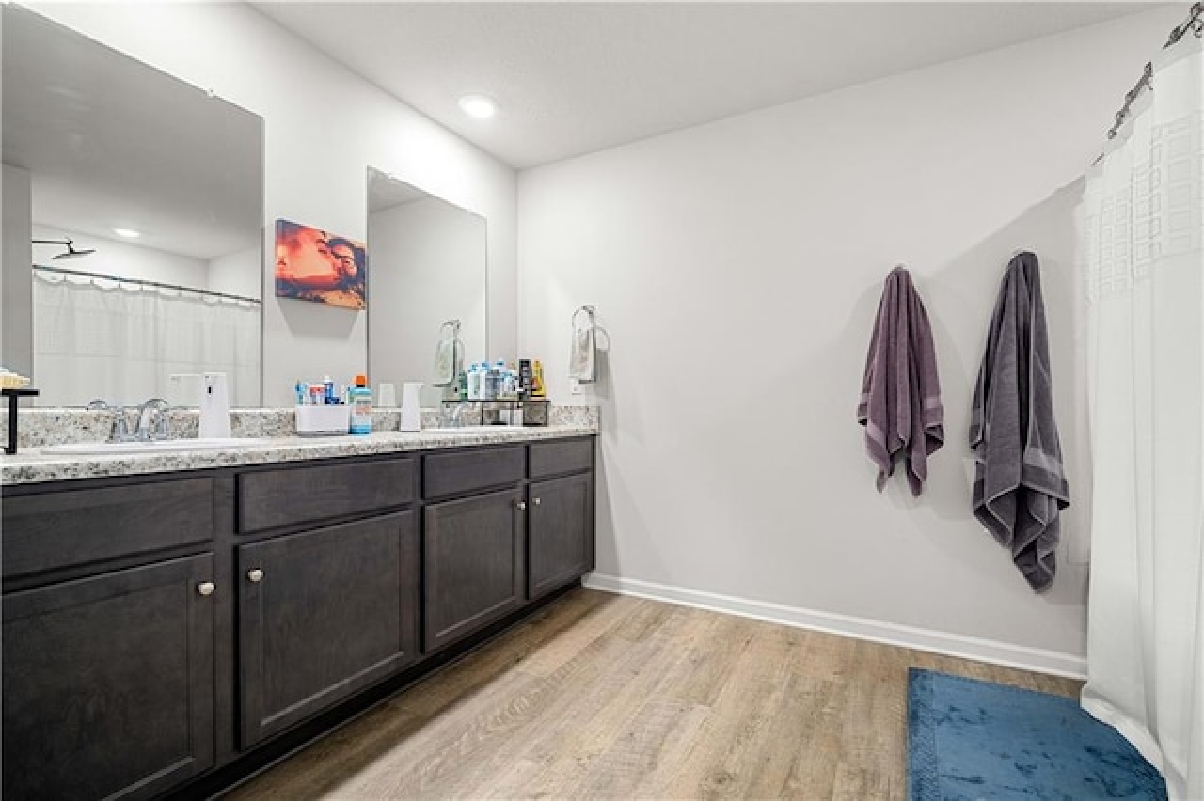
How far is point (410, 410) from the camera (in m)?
2.562
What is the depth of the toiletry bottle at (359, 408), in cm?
228.3
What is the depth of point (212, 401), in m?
1.833
